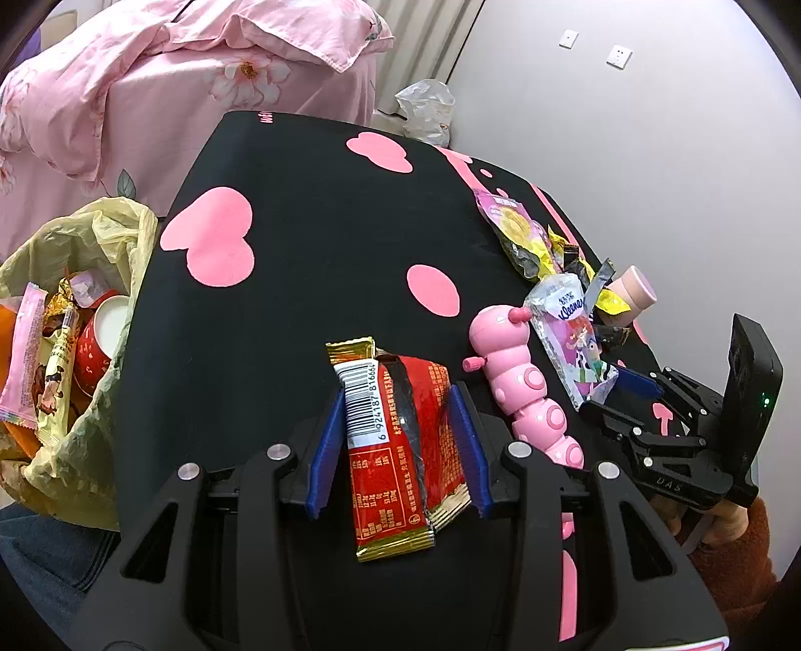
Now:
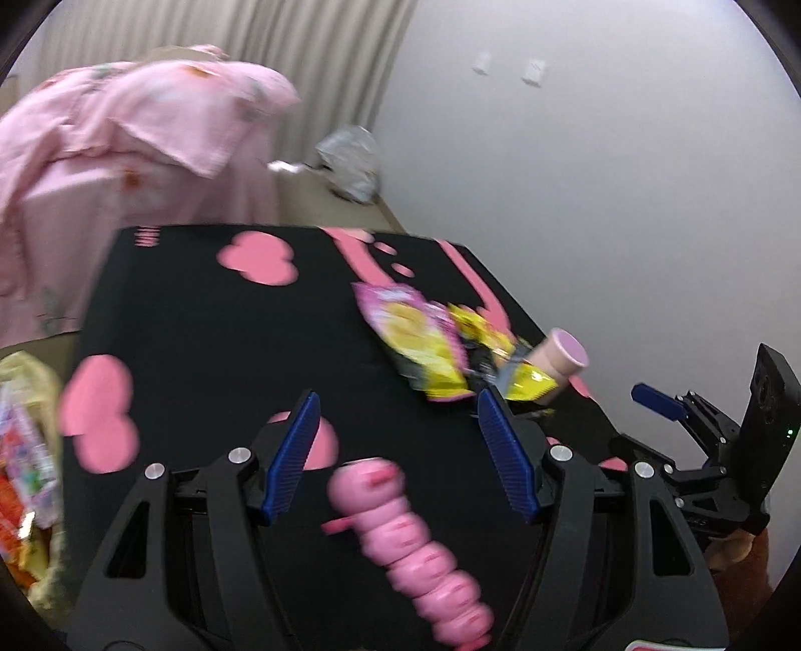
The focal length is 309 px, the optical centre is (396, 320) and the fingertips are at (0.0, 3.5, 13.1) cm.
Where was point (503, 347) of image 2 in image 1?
[587, 272]
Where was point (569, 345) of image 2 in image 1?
[644, 281]
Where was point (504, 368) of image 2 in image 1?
[594, 282]
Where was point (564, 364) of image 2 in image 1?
[638, 295]
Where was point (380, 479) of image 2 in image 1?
[520, 318]
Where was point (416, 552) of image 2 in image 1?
[540, 402]
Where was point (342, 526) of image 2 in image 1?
[478, 364]
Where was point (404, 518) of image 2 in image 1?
[531, 365]
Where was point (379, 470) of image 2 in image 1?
[517, 311]
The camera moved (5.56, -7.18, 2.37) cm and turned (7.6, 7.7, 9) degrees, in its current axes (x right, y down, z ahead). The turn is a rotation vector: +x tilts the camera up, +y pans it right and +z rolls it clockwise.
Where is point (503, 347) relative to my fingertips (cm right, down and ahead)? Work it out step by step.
Match in image 1: (587, 272)
Lens distortion: too large to triangulate
Depth ≈ 31.0 cm
Right of the camera ≈ 11.2 cm
Down from the camera ≈ 2.9 cm
From the fingertips = (right, down, depth) − fingertips = (11.2, 2.9, 31.0) − (0.0, 3.5, 13.1) = (11.2, -0.6, 17.9) cm
Between the fingers? no
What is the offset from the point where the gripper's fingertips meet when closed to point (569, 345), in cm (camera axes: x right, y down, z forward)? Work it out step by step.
Match in image 1: (644, 281)
Lens distortion: too large to triangulate
Depth ≈ 27.6 cm
Right of the camera ≈ 17.5 cm
Down from the camera ≈ 2.6 cm
From the fingertips = (right, down, depth) − fingertips = (17.5, 2.6, 27.6) − (0.0, 3.5, 13.1) = (17.5, -0.9, 14.5) cm
Between the fingers? no
